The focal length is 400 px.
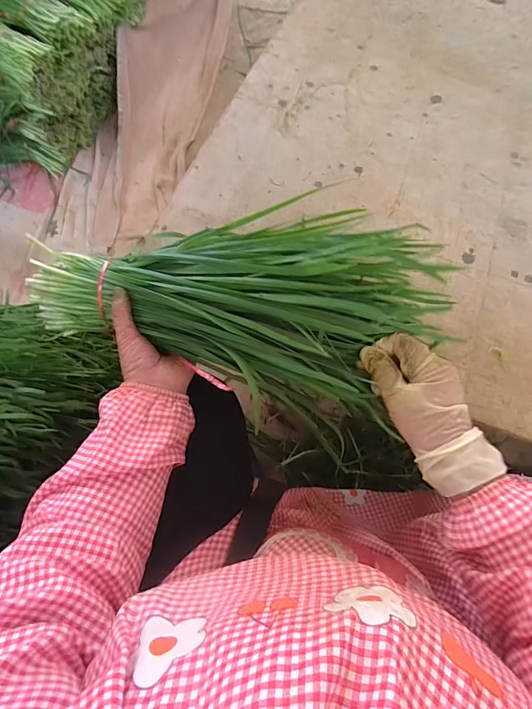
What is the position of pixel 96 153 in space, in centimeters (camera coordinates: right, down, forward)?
(-46.8, -55.3, 109.6)

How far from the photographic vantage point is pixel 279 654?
0.18 metres

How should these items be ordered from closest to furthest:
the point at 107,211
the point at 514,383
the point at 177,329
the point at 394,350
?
the point at 394,350, the point at 177,329, the point at 514,383, the point at 107,211

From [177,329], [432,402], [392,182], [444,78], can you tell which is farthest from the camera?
[444,78]

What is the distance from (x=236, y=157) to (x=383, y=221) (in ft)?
0.79

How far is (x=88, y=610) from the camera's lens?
0.26 metres

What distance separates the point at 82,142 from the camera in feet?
3.57

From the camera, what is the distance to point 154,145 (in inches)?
43.59

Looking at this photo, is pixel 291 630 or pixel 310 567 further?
pixel 310 567

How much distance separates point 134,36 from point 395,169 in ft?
2.96

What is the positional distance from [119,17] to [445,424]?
1219 millimetres

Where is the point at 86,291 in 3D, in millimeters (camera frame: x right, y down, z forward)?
(-191, -67, 423)

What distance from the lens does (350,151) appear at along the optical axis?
61.3cm

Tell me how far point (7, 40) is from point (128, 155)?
32.0 centimetres

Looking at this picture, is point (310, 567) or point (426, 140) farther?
point (426, 140)

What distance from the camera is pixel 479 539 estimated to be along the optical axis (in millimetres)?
284

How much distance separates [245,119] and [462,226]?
0.37 meters

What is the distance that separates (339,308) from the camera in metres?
0.36

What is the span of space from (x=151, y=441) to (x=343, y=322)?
0.20m

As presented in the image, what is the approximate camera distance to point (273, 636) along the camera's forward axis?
0.630ft

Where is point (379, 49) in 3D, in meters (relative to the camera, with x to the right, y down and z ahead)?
(0.201, -0.541, 0.706)

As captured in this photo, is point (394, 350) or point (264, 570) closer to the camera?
point (264, 570)

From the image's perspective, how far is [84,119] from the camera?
42.00 inches
